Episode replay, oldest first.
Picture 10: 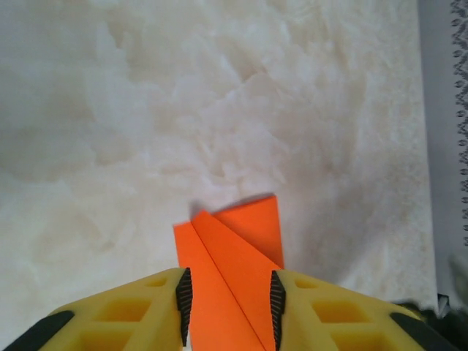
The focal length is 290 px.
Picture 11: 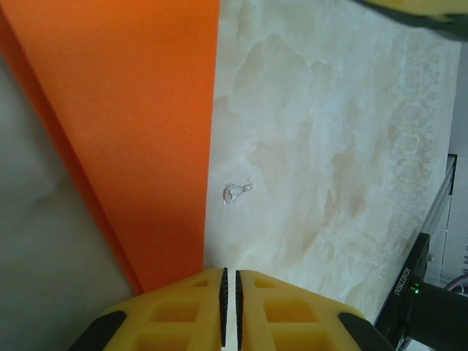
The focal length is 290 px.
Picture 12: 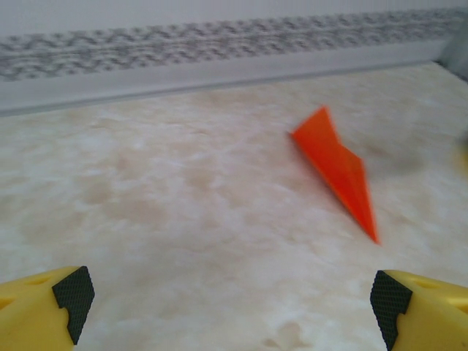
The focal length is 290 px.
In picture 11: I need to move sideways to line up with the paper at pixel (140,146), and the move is 2.1cm left.
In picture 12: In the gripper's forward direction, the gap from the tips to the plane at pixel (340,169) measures 28.1cm.
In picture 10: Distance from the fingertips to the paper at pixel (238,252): 9.7cm.
